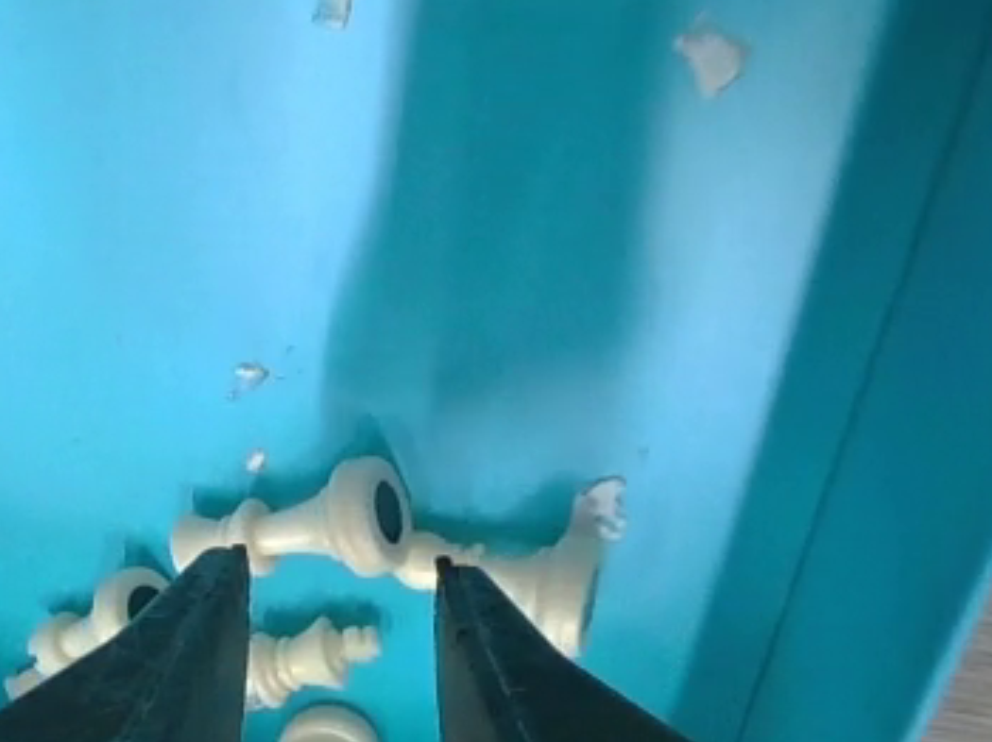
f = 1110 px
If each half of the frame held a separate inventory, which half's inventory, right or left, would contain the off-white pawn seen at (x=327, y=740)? left
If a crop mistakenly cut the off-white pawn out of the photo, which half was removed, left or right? left
